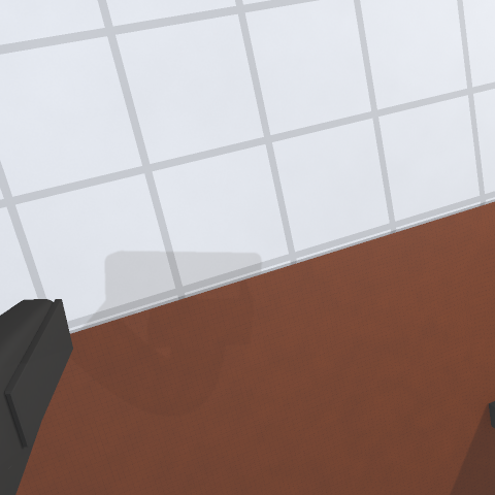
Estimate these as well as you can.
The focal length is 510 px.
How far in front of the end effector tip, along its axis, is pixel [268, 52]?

About 16.8 centimeters along the axis.

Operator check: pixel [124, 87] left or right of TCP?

My answer: left.

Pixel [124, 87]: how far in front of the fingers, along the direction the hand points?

Something like 14.4 centimeters.

